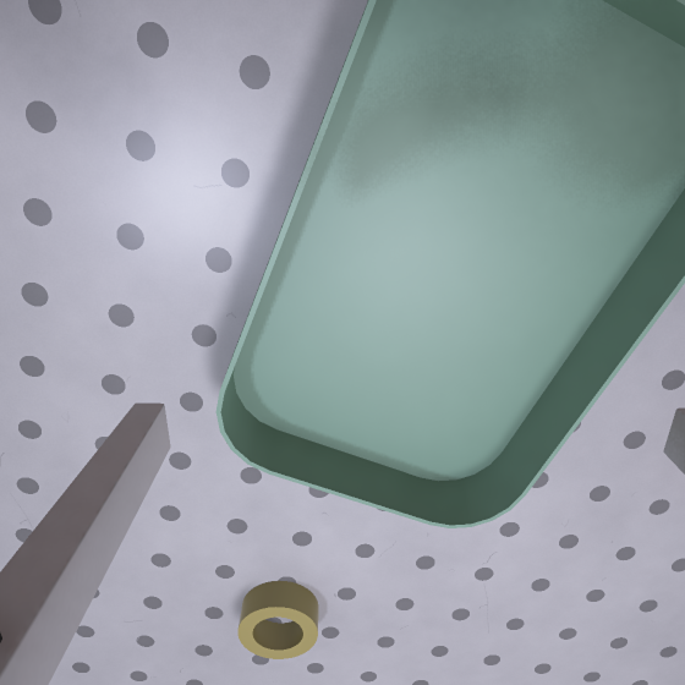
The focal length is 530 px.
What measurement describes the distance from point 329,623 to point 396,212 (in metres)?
0.280

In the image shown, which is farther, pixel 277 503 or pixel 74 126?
pixel 277 503

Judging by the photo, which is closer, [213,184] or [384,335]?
[213,184]

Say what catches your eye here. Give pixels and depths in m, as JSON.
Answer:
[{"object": "tray", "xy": [466, 252], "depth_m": 0.241}]

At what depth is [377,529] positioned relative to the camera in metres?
0.320

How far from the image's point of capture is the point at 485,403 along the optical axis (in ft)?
0.912

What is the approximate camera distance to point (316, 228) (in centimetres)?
23.5

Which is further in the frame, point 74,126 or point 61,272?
point 61,272

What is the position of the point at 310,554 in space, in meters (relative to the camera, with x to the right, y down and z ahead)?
(-0.020, 0.133, 0.329)

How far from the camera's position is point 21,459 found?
0.292 m

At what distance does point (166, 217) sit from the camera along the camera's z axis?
0.770 feet

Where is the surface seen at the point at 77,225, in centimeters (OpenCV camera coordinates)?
(-11.9, -5.2, 23.5)

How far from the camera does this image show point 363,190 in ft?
0.749

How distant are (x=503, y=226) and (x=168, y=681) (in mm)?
388

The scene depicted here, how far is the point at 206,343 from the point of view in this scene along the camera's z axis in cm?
26.3

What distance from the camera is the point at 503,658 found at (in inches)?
14.90

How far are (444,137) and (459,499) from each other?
185 millimetres

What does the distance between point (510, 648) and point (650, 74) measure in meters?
0.364
